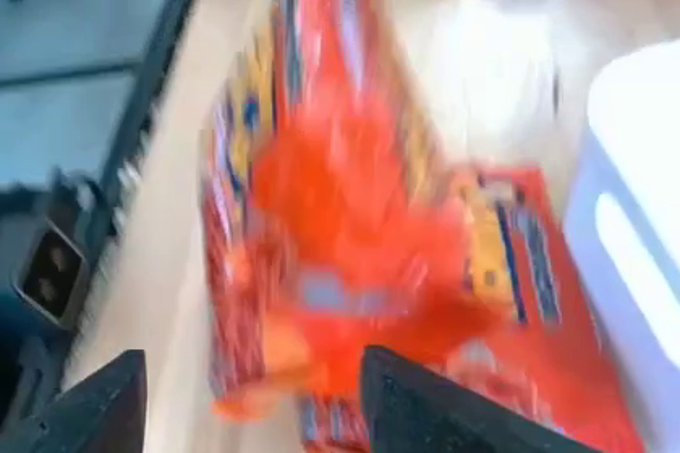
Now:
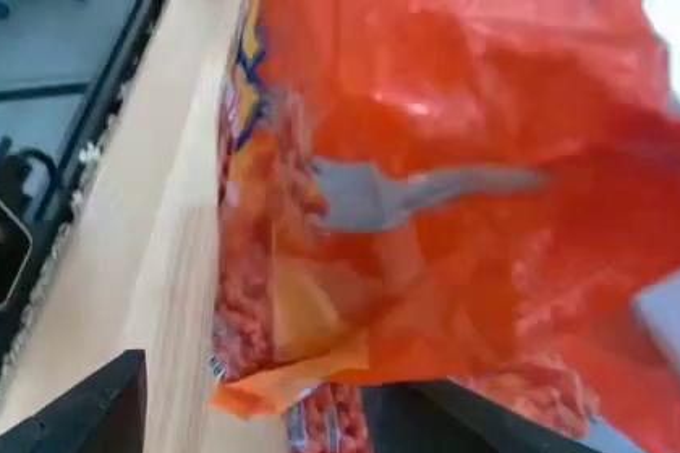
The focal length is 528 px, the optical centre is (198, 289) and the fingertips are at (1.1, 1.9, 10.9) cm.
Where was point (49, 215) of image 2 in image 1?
[97, 236]
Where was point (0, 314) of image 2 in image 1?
[62, 327]
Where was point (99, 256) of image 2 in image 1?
[146, 273]
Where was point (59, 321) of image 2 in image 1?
[113, 331]
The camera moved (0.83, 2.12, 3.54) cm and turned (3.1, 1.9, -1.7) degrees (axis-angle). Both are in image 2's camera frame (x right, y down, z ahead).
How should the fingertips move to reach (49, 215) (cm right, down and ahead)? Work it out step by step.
Same point in image 1: (97, 236)
Lens distortion: small
Without the rotation = (97, 236) rotated by (-3.1, -1.9, 1.7) degrees = (80, 261)
Shift in y = 261 − 215 = 46 px
Pixels from centre = 261 − 289 = -28 px
Depth = (focal length × move down − pixels from centre × move ahead) / shift = (528 × 2.12 − (-28) × 3.54) / 46 = (1119.36 − (-99.12)) / 46 = 1218.48 / 46 = 26.5 cm
Right of the camera = (x − centre x) × depth / focal length = (49 − 198) × 26.5 / 528 = -7.5 cm
Down from the camera = (y − centre y) × depth / focal length = (215 − 289) × 26.5 / 528 = -3.7 cm
From the fingertips = (right, down, depth) − fingertips = (-7.5, -3.7, 26.5) − (1.1, 1.9, 10.9) = (-8.6, -5.6, 15.6) cm
Between the fingers? no
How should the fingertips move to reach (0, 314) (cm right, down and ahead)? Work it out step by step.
Same point in image 1: (62, 327)
Lens distortion: small
Without the rotation = (62, 327) rotated by (-3.1, -1.9, 1.7) degrees = (41, 352)
Shift in x = 41 − 0 = 41 px
Pixels from centre = 41 − 198 = -157 px
Depth = (focal length × move right − pixels from centre × move ahead) / shift = (528 × 0.83 − (-157) × 3.54) / 41 = (438.24 − (-555.78)) / 41 = 994.02 / 41 = 24.2 cm
Right of the camera = (x − centre x) × depth / focal length = (0 − 198) × 24.2 / 528 = -9.1 cm
Down from the camera = (y − centre y) × depth / focal length = (314 − 289) × 24.2 / 528 = 1.1 cm
From the fingertips = (right, down, depth) − fingertips = (-9.1, 1.1, 24.2) − (1.1, 1.9, 10.9) = (-10.2, -0.8, 13.3) cm
Between the fingers? no
